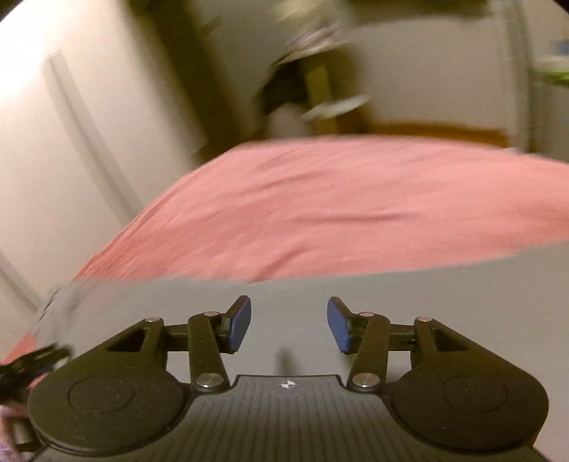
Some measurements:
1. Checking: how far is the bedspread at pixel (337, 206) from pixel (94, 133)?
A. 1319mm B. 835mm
A.
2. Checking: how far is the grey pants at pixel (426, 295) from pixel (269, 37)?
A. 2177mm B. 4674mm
A.
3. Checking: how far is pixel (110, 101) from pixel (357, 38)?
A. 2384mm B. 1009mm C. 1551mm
C.
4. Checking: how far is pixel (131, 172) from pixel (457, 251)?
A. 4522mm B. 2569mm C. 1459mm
C.
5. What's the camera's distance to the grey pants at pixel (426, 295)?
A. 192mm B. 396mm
A.
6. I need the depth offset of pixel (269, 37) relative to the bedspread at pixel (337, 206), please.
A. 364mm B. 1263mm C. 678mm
B.
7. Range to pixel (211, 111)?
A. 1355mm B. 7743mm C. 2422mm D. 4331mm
C.
